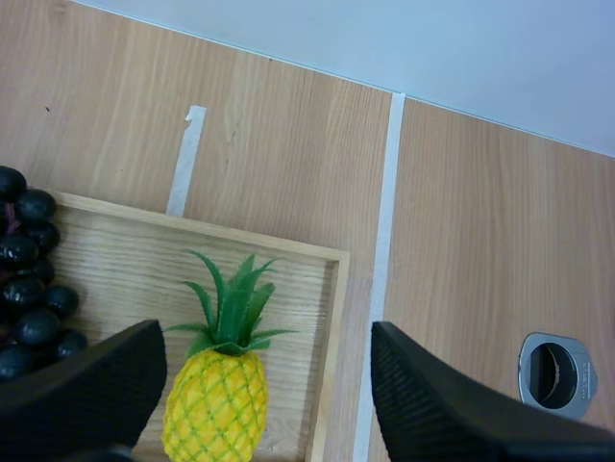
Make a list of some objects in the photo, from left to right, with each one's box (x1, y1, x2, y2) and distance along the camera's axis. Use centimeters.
1. black grape bunch: [0, 166, 87, 383], 20.6 cm
2. wooden tray: [54, 192, 350, 462], 25.2 cm
3. yellow toy pineapple: [162, 250, 291, 462], 19.8 cm

